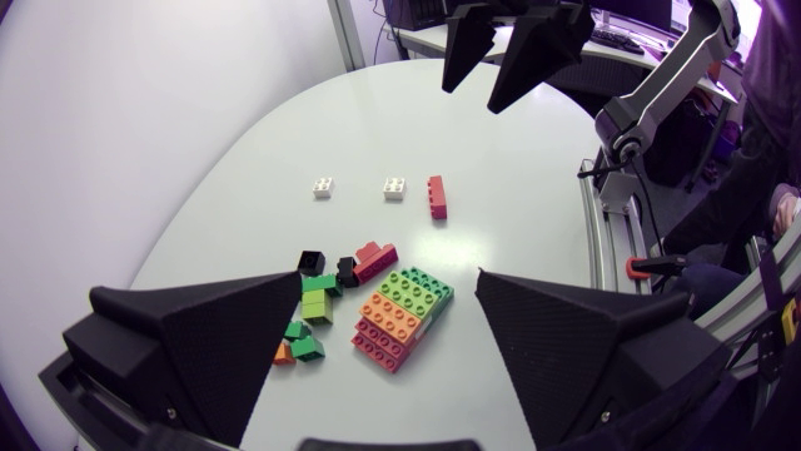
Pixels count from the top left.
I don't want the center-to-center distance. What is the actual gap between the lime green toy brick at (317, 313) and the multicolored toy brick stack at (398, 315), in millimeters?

42 mm

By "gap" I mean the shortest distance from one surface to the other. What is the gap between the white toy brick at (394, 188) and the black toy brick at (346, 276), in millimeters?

133 mm

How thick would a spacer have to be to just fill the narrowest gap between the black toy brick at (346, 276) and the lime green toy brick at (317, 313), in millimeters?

28 mm

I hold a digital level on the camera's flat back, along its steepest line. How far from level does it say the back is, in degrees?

38 degrees

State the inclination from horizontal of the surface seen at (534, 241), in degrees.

0 degrees

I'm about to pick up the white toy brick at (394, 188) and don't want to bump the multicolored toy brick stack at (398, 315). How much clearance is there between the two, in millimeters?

154 mm

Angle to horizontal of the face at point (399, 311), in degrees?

2 degrees

